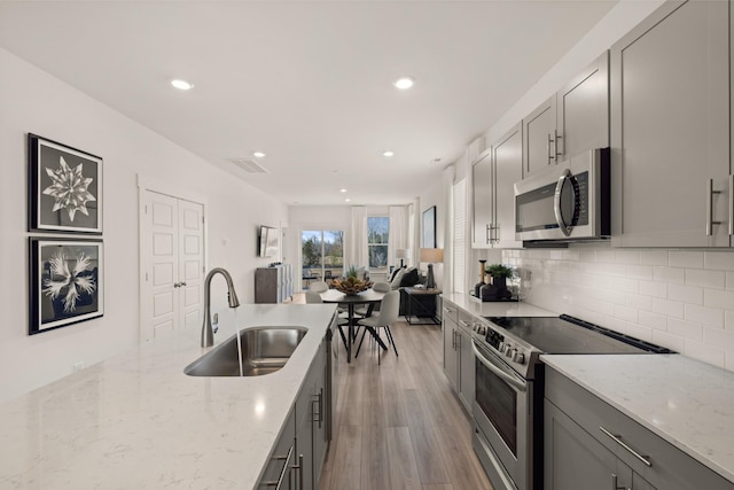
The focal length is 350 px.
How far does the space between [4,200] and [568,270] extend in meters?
3.63

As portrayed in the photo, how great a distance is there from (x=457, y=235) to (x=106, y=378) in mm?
4314

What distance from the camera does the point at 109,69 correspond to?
2.41 metres

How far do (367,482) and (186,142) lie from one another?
12.9ft

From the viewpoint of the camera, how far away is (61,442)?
0.86 m

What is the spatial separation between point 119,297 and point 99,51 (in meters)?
2.10

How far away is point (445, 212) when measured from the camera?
5234 mm

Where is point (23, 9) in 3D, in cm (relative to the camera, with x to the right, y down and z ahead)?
(-177, -121, 180)

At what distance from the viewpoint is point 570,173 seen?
162cm

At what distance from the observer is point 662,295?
1.56m

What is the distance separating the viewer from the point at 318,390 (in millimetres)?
1768

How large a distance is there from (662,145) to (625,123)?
0.22 meters

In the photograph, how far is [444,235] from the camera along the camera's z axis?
540cm

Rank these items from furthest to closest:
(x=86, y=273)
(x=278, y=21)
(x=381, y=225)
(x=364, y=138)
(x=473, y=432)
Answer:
1. (x=381, y=225)
2. (x=364, y=138)
3. (x=86, y=273)
4. (x=473, y=432)
5. (x=278, y=21)

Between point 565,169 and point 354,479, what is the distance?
2091 millimetres

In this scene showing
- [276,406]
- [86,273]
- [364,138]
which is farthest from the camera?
[364,138]

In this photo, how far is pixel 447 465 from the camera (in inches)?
88.0

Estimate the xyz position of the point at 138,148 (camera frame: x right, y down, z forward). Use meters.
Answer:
(-2.31, -0.97, 3.51)

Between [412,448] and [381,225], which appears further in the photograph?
[381,225]

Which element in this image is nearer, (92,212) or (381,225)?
(92,212)

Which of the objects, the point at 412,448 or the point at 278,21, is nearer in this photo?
the point at 278,21

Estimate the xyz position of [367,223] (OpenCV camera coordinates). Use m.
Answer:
(0.02, -0.66, 10.47)

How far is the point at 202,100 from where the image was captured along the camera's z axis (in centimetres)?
290
